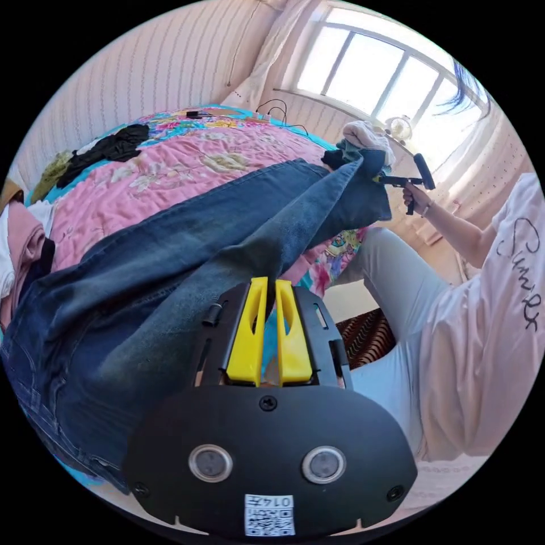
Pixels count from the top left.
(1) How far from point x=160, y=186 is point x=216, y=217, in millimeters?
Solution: It comes to 250 mm.
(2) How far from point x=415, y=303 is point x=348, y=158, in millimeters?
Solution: It comes to 698 mm.
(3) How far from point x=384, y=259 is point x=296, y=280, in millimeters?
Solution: It comes to 355 mm.
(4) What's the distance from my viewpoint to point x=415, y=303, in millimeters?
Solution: Depth: 330 mm.
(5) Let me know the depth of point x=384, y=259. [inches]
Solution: I'd say 18.6 in.
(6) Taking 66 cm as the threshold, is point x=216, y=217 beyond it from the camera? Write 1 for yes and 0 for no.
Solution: 0
